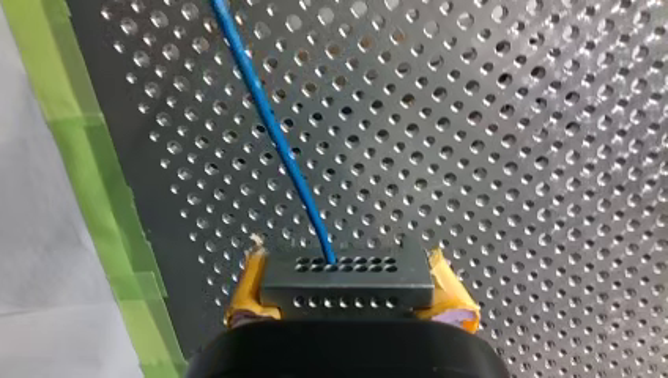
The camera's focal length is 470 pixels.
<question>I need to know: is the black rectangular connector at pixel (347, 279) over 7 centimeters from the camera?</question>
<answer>yes</answer>
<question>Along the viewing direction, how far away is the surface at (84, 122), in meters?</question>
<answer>~0.322 meters</answer>
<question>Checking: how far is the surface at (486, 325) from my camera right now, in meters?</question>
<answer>~0.379 meters</answer>
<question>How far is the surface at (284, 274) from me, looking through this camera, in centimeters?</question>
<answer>~11.7 centimeters</answer>
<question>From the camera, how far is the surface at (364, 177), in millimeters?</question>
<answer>~328 millimeters</answer>
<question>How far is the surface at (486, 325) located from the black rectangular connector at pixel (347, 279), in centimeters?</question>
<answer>~30.1 centimeters</answer>
